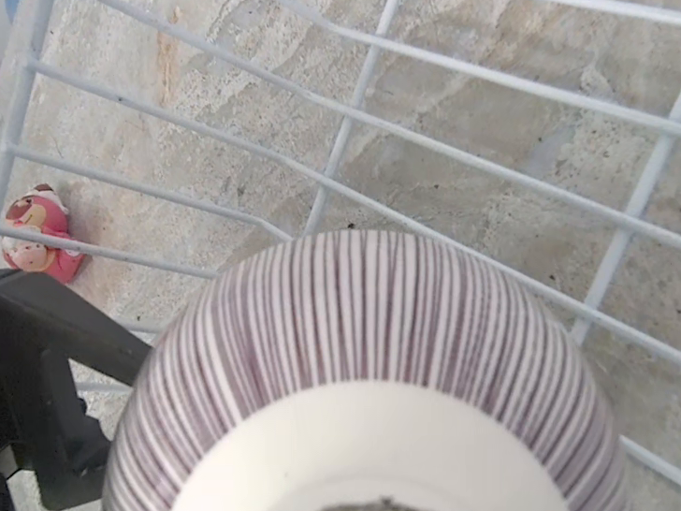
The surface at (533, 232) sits 21.2 centimeters from the camera.
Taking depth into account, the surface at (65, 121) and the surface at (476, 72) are 30.4 centimeters apart.
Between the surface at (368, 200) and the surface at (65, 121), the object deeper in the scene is the surface at (65, 121).
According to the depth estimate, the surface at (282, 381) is 9.9 centimeters from the camera.
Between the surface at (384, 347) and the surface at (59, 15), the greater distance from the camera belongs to the surface at (59, 15).
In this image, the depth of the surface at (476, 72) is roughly 21.9 centimeters.
